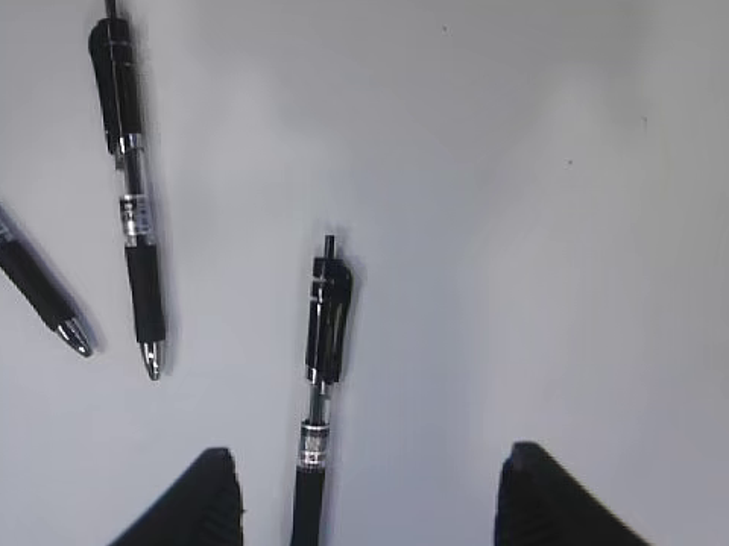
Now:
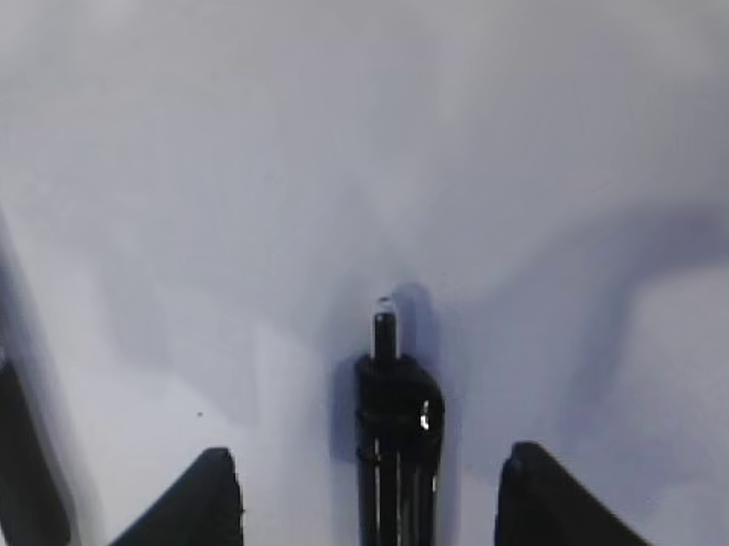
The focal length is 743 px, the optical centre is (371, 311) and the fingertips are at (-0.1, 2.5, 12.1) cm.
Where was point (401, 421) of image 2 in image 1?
[332, 280]
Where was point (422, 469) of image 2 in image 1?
[342, 305]
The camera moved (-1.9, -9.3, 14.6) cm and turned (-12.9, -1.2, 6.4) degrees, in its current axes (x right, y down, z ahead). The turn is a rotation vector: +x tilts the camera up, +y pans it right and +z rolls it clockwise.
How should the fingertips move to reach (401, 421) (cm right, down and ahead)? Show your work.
Same point in image 1: (332, 280)
Lens distortion: small
With the camera's turn undone = (332, 280) rotated by (12.9, 1.2, -6.4) degrees = (334, 112)
Parallax in y = 112 - 421 = -309 px
Pixels from centre = 112 - 311 = -199 px
Depth = (focal length * move down - pixels from centre * move ahead) / parallax = (743 * (-9.3) - (-199) * 14.6) / (-309) = (-6909.9 - (-2905.4)) / (-309) = -4004.5 / (-309) = 13.0 cm
Right of the camera = (x - centre x) * depth / focal length = (401 - 371) * 13.0 / 743 = 0.5 cm
Down from the camera = (y - centre y) * depth / focal length = (421 - 311) * 13.0 / 743 = 1.9 cm
From the fingertips = (right, down, depth) - fingertips = (0.5, 1.9, 13.0) - (-0.1, 2.5, 12.1) = (0.6, -0.6, 0.9) cm
Between the fingers? maybe
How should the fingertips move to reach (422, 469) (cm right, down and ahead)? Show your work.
Same point in image 1: (342, 305)
Lens distortion: small
With the camera's turn undone = (342, 305) rotated by (12.9, 1.2, -6.4) degrees = (347, 137)
Parallax in y = 137 - 469 = -332 px
Pixels from centre = 137 - 311 = -174 px
Depth = (focal length * move down - pixels from centre * move ahead) / parallax = (743 * (-9.3) - (-174) * 14.6) / (-332) = (-6909.9 - (-2540.4)) / (-332) = -4369.5 / (-332) = 13.2 cm
Right of the camera = (x - centre x) * depth / focal length = (422 - 371) * 13.2 / 743 = 0.9 cm
Down from the camera = (y - centre y) * depth / focal length = (469 - 311) * 13.2 / 743 = 2.8 cm
From the fingertips = (right, down, depth) - fingertips = (0.9, 2.8, 13.2) - (-0.1, 2.5, 12.1) = (1.0, 0.3, 1.1) cm
Between the fingers? maybe
